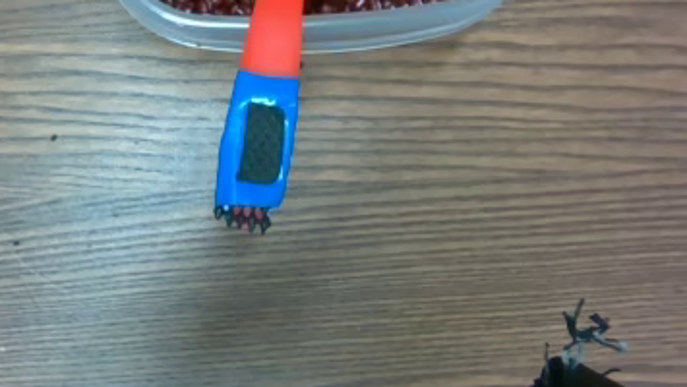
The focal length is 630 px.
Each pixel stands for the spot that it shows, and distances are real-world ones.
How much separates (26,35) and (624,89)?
0.284m

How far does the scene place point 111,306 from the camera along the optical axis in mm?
278

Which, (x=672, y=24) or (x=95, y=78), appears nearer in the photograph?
(x=95, y=78)

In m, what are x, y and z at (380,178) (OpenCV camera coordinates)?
(0.016, -0.007, 0.301)

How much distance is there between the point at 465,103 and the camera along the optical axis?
308mm

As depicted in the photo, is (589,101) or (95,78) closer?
(95,78)

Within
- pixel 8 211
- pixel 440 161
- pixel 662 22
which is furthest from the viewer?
pixel 662 22

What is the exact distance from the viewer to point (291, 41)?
0.693 ft

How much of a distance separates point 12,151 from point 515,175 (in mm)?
235

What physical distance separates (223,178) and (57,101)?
12.3 centimetres

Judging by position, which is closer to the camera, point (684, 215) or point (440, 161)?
point (440, 161)

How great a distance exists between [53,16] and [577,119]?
0.252m

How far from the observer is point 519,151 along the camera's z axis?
0.314m

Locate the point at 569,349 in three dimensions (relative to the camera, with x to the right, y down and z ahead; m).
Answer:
(0.102, 0.071, 0.317)

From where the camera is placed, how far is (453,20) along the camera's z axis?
9.15 inches

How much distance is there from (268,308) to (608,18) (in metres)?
0.213

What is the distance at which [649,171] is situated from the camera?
32.6 cm

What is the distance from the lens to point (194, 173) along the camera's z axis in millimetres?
284

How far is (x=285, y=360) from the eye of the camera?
0.966 feet

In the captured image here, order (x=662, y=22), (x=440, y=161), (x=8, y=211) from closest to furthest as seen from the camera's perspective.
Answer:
(x=8, y=211)
(x=440, y=161)
(x=662, y=22)

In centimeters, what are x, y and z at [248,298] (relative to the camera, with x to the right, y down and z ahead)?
(-4.5, 4.9, 29.0)

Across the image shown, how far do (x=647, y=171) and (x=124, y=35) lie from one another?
0.255 m

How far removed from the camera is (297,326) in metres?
0.295
